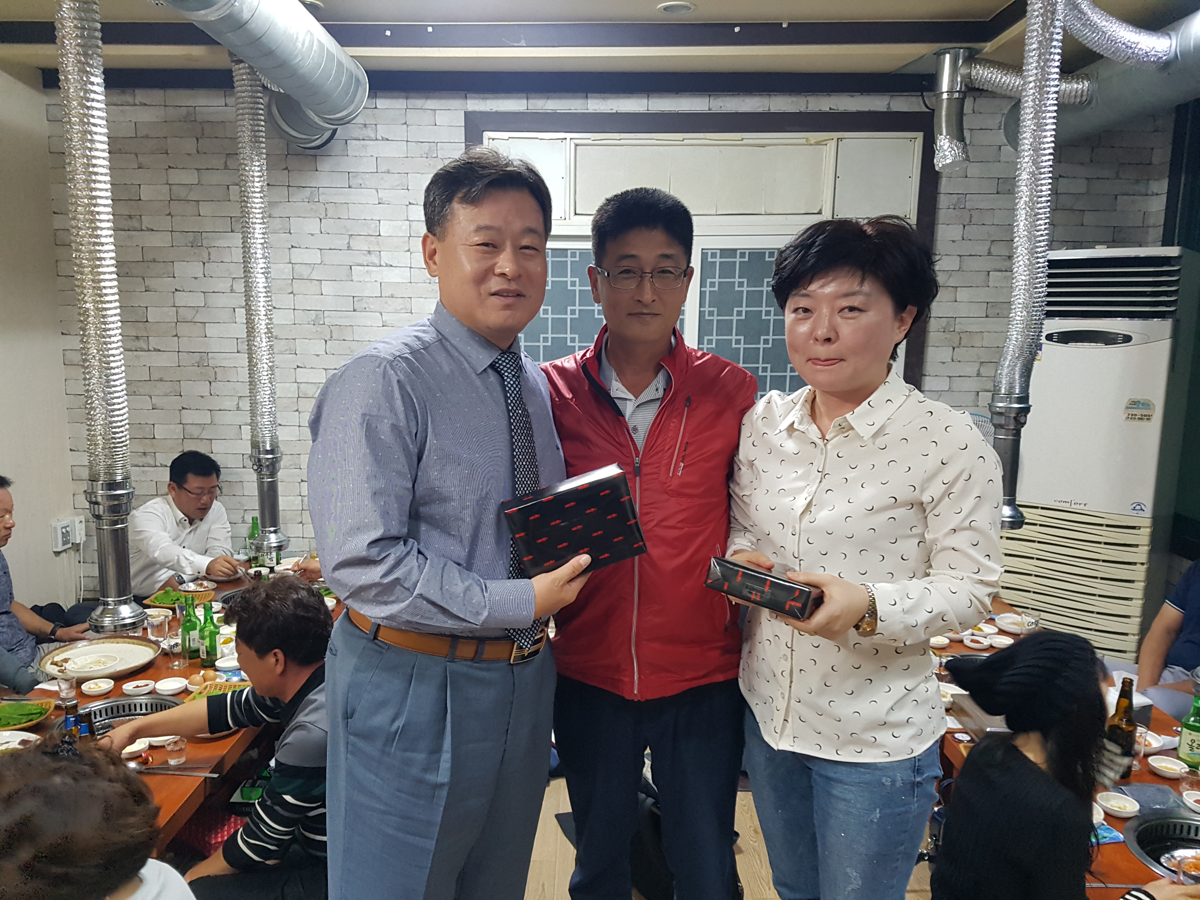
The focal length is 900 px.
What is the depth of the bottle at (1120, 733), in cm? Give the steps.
Opposite edges: (1125, 676), (1124, 777)
Actual size ≈ 25.9 cm
Size in pixels = √((1125 - 1124)² + (777 - 676)²) = 101 px
Depth = focal length × actual size / size in pixels = 900 × 25.9 / 101 = 230.8 cm
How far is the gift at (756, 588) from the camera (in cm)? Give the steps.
Opposite edges: (707, 571), (817, 606)
Actual size ≈ 13.5 cm
Size in pixels = √((817 - 707)² + (606 - 571)²) = 115 px
Depth = focal length × actual size / size in pixels = 900 × 13.5 / 115 = 105.7 cm
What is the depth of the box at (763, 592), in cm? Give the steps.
Opposite edges: (707, 571), (817, 607)
Actual size ≈ 13.5 cm
Size in pixels = √((817 - 707)² + (607 - 571)²) = 116 px
Depth = focal length × actual size / size in pixels = 900 × 13.5 / 116 = 104.7 cm
